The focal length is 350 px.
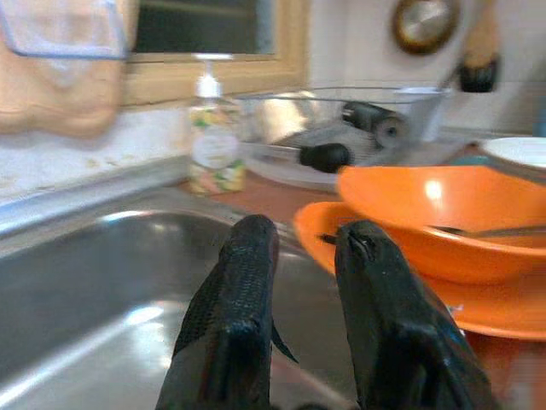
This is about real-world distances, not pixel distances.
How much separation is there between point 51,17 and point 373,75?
712 millimetres

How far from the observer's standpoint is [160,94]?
525mm

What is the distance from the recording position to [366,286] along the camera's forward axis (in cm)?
7.3

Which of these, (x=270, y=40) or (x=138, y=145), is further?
(x=270, y=40)

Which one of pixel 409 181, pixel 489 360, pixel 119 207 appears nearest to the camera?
pixel 489 360

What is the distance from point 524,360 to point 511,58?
70.0 cm

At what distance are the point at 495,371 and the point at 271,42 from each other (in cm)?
74.0

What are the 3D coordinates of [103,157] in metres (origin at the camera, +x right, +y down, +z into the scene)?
(-0.236, -0.067, 0.470)

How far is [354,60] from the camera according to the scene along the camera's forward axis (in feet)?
2.878

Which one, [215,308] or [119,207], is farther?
[119,207]

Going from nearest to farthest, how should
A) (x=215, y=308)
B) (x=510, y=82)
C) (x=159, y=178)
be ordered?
1. (x=215, y=308)
2. (x=159, y=178)
3. (x=510, y=82)

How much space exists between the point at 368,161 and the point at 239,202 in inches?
8.04

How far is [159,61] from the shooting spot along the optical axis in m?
0.558

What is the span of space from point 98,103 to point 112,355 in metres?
0.308

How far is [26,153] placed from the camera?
0.401m

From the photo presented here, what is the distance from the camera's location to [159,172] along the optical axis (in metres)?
0.513

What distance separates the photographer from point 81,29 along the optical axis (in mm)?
382

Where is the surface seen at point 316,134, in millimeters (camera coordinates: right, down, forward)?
(73, -128, 612)

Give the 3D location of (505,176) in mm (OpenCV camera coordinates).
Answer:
(229, -30, 341)

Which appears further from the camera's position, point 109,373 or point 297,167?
point 297,167

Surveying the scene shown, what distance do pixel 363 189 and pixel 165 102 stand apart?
0.356m

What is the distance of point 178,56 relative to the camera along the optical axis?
0.594 metres

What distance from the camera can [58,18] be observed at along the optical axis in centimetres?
36.3
